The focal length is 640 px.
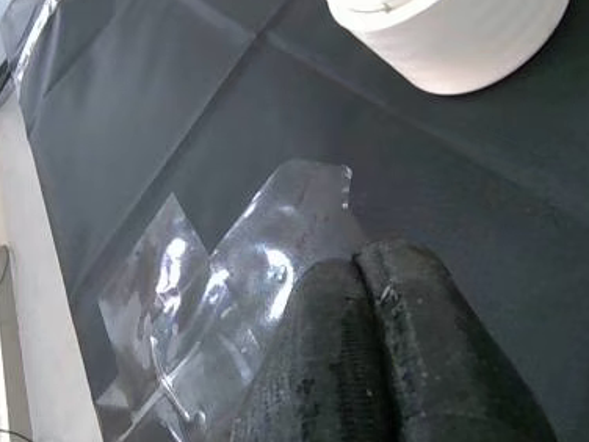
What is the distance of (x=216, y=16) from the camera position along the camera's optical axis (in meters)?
0.29

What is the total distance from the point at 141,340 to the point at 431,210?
0.11 metres

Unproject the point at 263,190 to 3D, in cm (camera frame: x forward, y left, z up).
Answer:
(20.5, 1.0, 1.0)

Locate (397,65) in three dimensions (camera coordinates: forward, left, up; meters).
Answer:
(0.159, -0.026, 0.040)

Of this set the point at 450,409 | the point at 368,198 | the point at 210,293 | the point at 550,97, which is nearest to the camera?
the point at 450,409

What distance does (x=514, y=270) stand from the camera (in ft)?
0.44

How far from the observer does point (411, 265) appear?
8.4cm

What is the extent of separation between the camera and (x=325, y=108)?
202 millimetres

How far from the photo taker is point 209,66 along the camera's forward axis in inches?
10.82

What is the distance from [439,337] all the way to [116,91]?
0.984 feet

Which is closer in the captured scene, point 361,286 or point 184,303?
point 361,286

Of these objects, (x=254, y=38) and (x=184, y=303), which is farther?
(x=254, y=38)

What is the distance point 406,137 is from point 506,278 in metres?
0.05

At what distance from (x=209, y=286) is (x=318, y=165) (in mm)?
52

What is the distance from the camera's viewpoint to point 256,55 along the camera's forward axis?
9.84 inches

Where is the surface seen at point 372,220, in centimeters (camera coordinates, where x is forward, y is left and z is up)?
(16.7, -2.0, 0.0)

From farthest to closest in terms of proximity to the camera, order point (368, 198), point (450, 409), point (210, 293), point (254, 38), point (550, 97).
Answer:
point (254, 38)
point (210, 293)
point (368, 198)
point (550, 97)
point (450, 409)

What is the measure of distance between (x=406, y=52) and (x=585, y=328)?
0.07 metres

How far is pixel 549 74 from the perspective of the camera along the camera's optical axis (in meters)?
0.15

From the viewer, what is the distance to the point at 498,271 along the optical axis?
0.14m

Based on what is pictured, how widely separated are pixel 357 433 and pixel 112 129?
285 mm

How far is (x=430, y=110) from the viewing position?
16.9cm

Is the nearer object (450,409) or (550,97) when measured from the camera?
(450,409)
